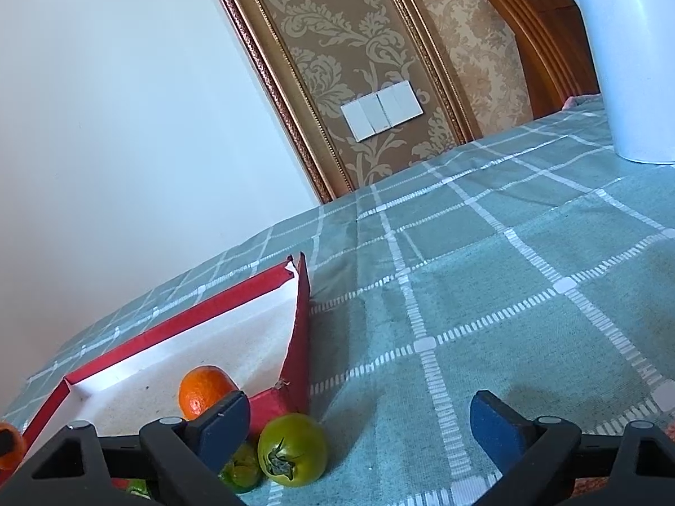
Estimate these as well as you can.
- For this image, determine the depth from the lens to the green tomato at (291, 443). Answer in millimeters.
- 171 mm
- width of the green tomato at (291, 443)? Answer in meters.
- 0.031 m
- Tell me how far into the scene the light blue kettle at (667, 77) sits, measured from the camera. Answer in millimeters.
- 255 mm
